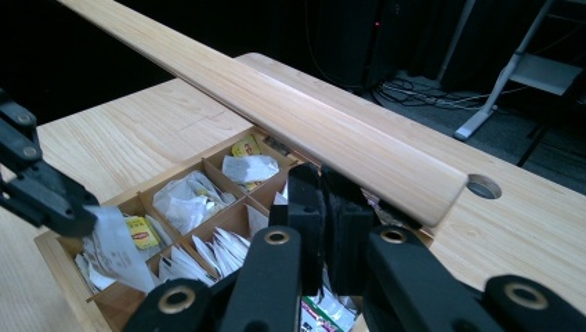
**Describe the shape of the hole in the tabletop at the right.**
The hole in the tabletop is round.

**Which is farther out, the spot at (277, 109) or the tea bag at (116, 252)? Reply in plain English.**
The tea bag is deeper.

**Report the depth value at the spot at (174, 180). Reply in plain English.**
Roughly 0.291 m from the viewpoint.

**What's the distance from my viewpoint to the spot at (55, 316)? Reply in plain English.**
Depth: 0.257 m.

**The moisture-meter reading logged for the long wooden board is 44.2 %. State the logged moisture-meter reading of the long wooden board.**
44.2 %

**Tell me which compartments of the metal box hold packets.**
The box is wooden, not metal; several of its compartments hold packets.

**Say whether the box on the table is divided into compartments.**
Yes, the box is divided into compartments.

